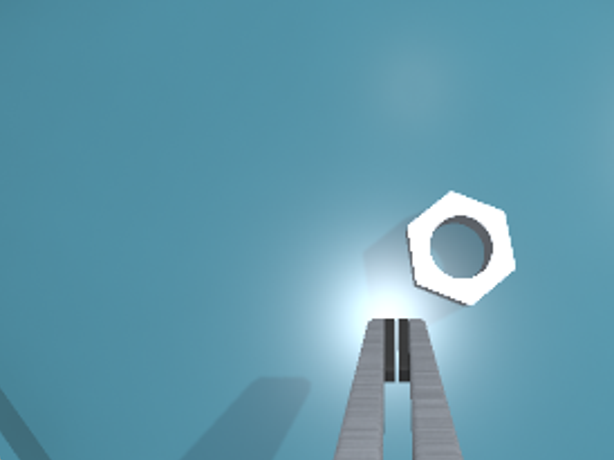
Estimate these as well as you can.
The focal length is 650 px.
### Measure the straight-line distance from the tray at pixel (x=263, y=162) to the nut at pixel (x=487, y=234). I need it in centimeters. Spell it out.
Seven centimetres.

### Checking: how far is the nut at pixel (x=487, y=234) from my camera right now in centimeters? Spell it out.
Seventeen centimetres.

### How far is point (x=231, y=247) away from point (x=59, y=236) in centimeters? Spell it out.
Five centimetres.

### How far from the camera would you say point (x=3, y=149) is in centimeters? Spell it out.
Twenty centimetres.

